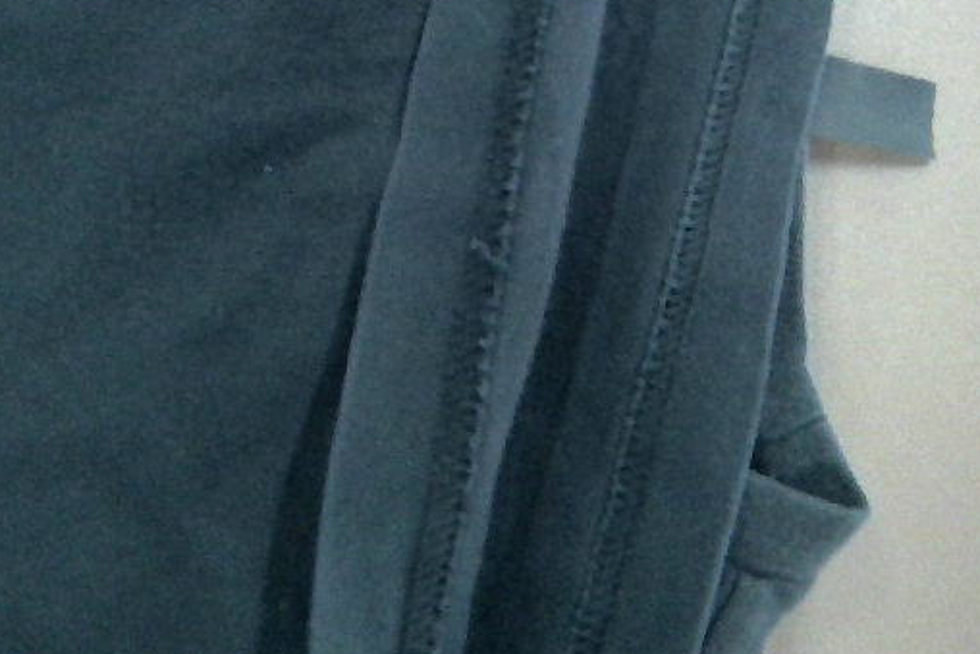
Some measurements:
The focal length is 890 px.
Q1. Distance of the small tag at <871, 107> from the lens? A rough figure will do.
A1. About 0.17 m from the camera.

